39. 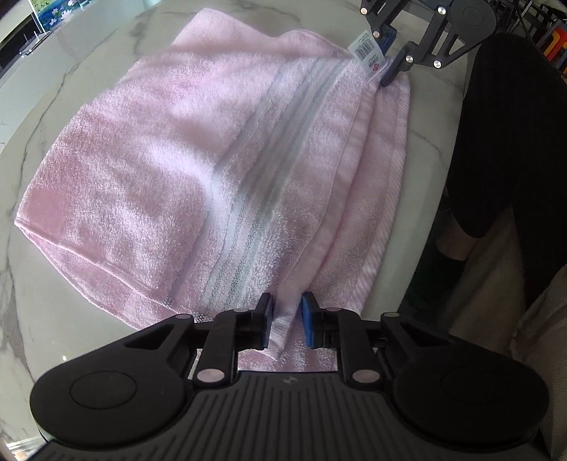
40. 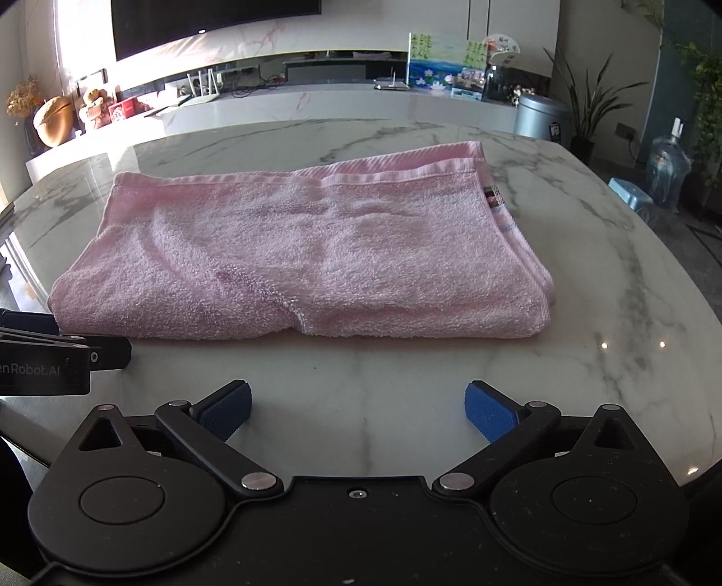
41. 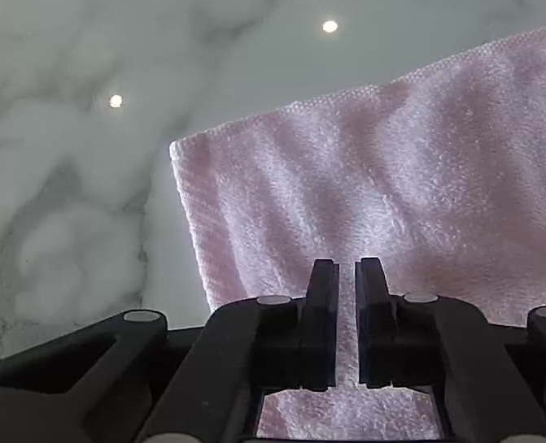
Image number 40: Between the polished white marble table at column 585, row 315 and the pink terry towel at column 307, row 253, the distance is 0.192 metres.
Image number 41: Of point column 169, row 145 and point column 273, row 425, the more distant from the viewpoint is point column 169, row 145.
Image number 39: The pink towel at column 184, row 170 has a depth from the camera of 0.186 metres.
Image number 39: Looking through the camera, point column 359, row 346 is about 0.075 metres away.
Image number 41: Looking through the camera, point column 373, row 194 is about 0.193 metres away.
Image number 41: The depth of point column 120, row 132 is 0.218 metres.
